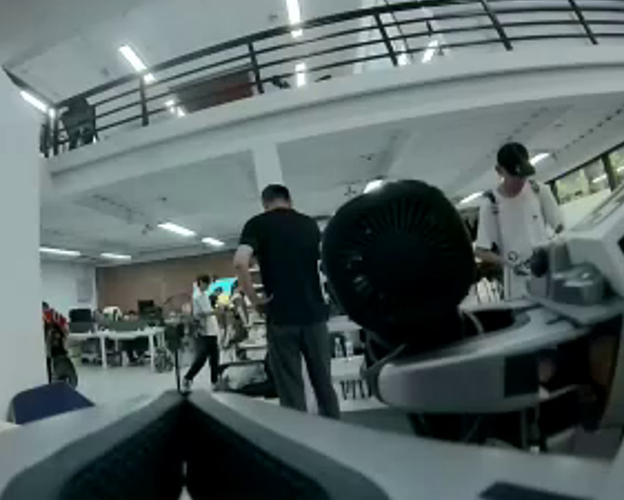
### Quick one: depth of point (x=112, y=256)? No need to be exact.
Somewhere near 5.46 m.

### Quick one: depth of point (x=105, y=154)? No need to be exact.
Somewhere near 2.79 m.

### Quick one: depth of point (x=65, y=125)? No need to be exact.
Somewhere near 3.01 m.

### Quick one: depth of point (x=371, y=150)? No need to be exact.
Somewhere near 3.90 m.

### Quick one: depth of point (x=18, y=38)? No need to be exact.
Somewhere near 2.94 m.

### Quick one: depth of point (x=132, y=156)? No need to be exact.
Somewhere near 2.87 m.

